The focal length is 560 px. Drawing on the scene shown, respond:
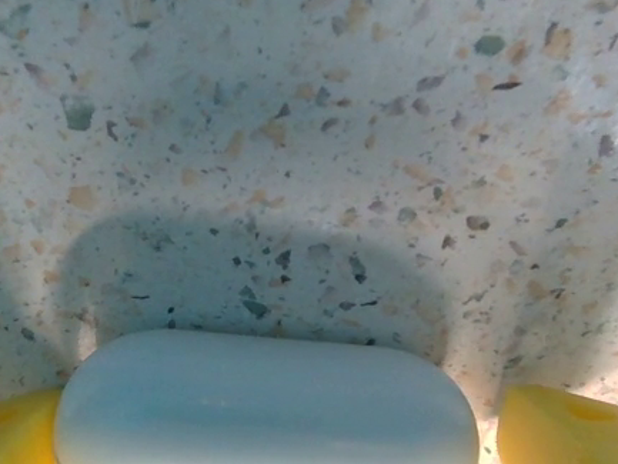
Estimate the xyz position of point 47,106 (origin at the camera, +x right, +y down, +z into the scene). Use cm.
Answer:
(-3.2, -1.6, 6.7)

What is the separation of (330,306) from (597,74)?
0.155 ft

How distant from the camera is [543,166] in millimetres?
76

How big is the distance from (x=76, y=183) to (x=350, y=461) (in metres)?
0.050

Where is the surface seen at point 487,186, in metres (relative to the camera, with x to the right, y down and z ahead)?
(0.024, -0.006, 0.077)

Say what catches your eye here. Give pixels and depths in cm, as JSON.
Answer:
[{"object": "white case", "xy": [264, 430], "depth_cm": 7.0}]

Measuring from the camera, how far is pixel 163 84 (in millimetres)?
67

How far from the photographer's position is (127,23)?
0.063 meters

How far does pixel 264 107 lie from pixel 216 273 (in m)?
0.026

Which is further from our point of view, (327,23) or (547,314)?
(547,314)

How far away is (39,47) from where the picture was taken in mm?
63

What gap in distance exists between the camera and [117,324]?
0.084 m

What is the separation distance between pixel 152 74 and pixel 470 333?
61 mm

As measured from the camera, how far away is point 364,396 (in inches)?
2.88

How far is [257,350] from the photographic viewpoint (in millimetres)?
77

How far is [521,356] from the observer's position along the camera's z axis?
0.303ft
